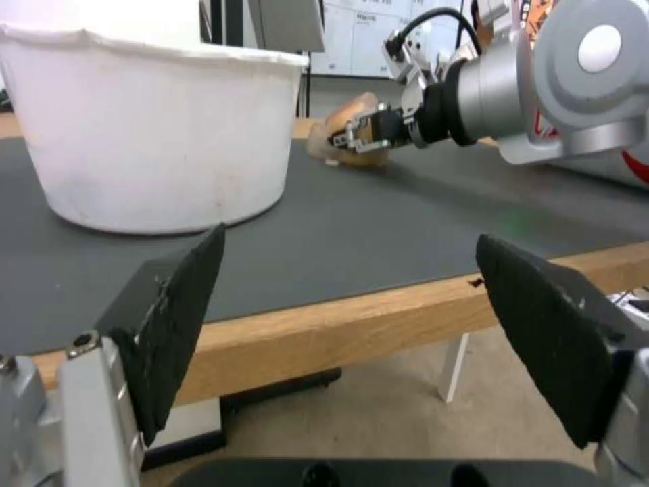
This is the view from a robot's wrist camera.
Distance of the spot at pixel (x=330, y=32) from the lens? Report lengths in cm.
~275.9 cm
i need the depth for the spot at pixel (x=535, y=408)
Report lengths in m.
~1.286 m
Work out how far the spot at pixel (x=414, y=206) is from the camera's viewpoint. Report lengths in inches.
~13.9 in
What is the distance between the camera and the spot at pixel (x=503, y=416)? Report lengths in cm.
~124.5 cm
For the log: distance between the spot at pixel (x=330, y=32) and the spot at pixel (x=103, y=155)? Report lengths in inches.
~113.1 in
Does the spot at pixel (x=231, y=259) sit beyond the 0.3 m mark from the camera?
No
